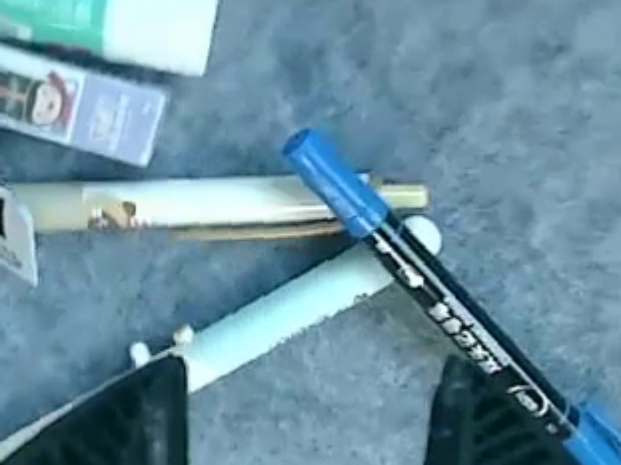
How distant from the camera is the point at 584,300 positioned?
22.9 centimetres

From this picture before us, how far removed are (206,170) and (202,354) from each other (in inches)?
1.73

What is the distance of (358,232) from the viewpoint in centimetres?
19.6

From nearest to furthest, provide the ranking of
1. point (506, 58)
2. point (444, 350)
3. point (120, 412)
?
point (120, 412) → point (506, 58) → point (444, 350)

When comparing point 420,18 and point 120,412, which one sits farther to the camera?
point 420,18

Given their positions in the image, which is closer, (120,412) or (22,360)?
(120,412)

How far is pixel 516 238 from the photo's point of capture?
0.222 metres

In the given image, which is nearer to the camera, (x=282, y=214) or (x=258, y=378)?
(x=282, y=214)

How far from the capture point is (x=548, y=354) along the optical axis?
0.233m

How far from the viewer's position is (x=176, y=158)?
209 millimetres

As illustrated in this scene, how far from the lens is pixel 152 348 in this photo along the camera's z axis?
223 millimetres

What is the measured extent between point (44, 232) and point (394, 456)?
107mm

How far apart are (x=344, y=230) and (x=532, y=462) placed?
0.364 ft

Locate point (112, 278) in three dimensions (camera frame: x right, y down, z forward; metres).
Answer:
(-0.048, 0.011, 0.216)

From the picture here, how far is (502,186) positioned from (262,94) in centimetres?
6.1

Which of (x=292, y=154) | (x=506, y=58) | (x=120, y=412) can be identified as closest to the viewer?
(x=120, y=412)

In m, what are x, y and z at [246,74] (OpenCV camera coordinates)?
(-0.015, -0.036, 0.204)

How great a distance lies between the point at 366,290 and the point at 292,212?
0.026 m

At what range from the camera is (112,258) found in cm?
21.4

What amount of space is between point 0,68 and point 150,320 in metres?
0.071

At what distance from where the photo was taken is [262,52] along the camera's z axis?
0.203 m

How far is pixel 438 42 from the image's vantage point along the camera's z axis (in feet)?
0.677

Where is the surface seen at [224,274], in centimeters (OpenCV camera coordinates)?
(-2.1, 1.0, 21.8)
